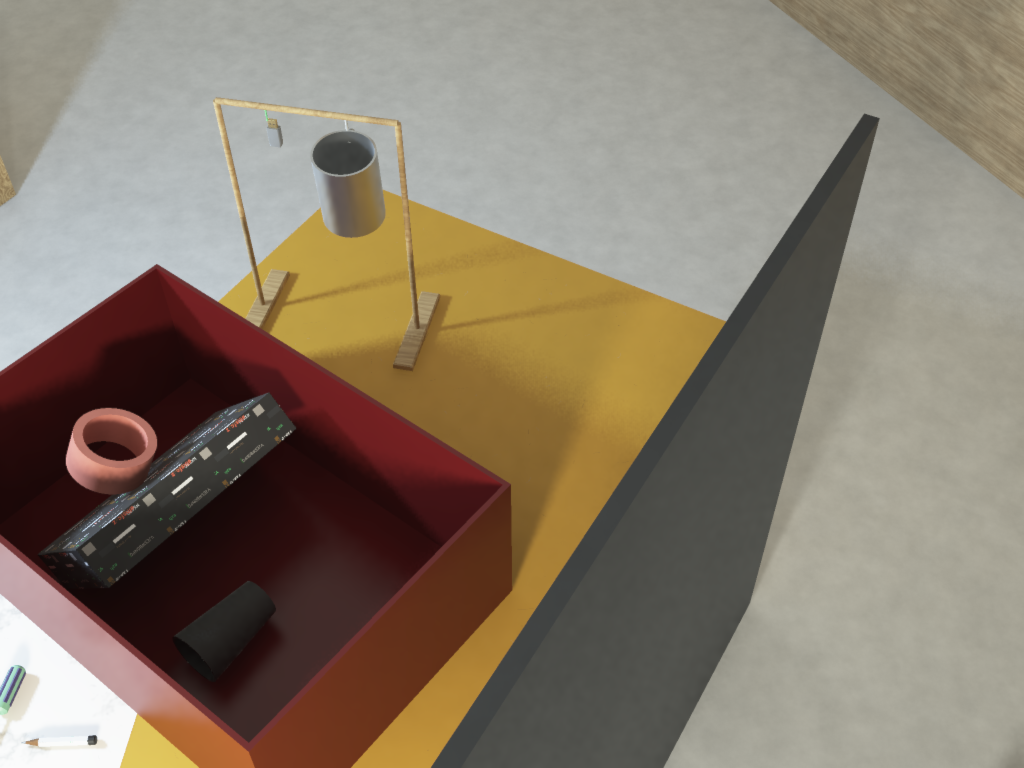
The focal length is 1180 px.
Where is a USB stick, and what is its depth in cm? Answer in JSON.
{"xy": [274, 133], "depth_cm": 156.1}
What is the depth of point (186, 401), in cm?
169.6
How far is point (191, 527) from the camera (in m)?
1.548
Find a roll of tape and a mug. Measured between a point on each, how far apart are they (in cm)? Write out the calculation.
Roll of tape: pixel (107, 470), depth ~ 139.1 cm
Mug: pixel (348, 193), depth ~ 151.0 cm
Offset across the image ~ 43.8 cm
Depth offset = 151.0 - 139.1 = 11.9 cm
Distance = sqrt(offset across the image**2 + depth offset**2) = sqrt(43.8**2 + 11.9**2) = 45.4 cm
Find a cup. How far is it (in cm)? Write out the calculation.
Position in the image: (224, 630)
Edges: (190, 663), (263, 590)
Apparent span = sqrt((263 - 190)**2 + (663 - 590)**2) = 103 px
Actual span ~ 12.5 cm
Distance from the camera = focal length * actual span / apparent span = 1180 * 12.5 / 103 = 143.2 cm
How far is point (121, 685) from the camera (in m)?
1.328
